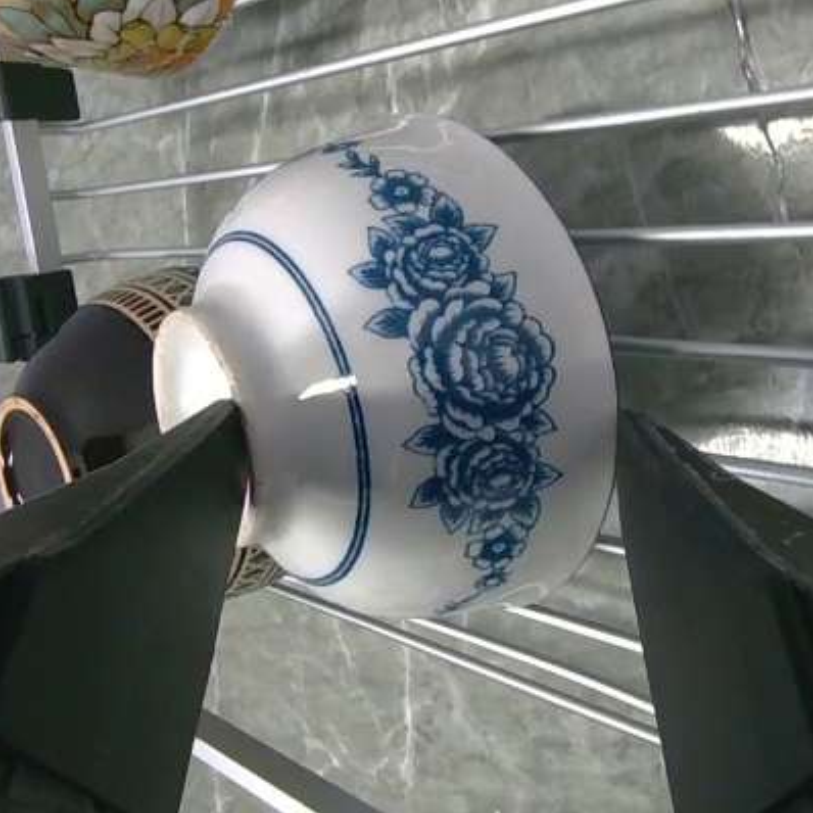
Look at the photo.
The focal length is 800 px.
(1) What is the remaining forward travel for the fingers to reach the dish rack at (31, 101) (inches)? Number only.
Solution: 6.2
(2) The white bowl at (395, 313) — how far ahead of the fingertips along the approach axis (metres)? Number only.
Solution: 0.006
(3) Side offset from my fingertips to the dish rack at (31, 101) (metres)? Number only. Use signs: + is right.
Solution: -0.151
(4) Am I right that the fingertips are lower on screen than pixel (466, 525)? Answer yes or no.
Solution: No.
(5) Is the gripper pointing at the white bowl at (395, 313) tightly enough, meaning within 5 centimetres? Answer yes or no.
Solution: Yes.
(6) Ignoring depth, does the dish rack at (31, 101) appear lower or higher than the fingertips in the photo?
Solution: Higher.
